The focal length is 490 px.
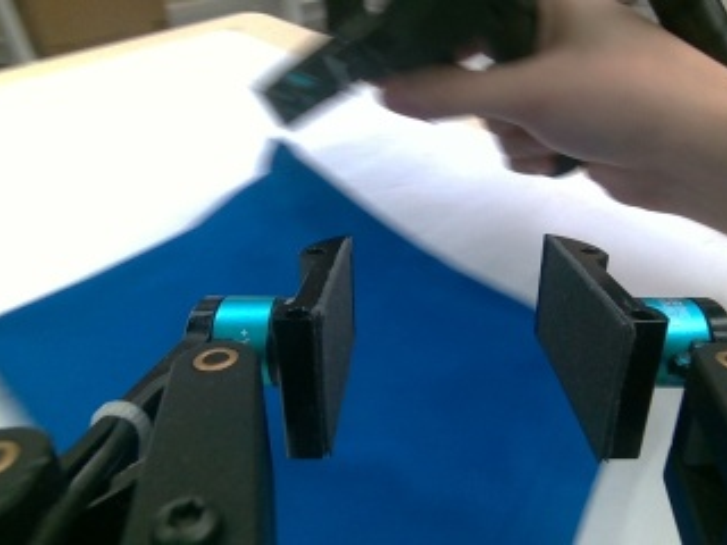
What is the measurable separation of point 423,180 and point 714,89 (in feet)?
0.599

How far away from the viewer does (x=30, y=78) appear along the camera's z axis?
396 mm

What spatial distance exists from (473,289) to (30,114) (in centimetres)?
32.6

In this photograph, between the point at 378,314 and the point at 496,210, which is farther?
the point at 496,210

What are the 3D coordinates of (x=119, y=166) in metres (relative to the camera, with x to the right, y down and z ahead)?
(-0.149, -0.065, 0.315)

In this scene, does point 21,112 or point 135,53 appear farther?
point 135,53

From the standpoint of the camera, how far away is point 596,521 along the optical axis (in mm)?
169

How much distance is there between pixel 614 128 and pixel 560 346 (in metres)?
0.111

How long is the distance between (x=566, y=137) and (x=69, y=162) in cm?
29.1

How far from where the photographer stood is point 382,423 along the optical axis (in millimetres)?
191

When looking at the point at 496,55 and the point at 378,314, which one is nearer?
the point at 496,55

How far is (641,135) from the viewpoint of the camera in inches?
6.63

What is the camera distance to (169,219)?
0.281 m

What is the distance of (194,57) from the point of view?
444 mm

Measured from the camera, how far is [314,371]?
0.081 metres

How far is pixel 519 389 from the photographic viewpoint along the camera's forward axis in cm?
20.3

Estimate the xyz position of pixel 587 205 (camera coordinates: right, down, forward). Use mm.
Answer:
(146, -44, 310)
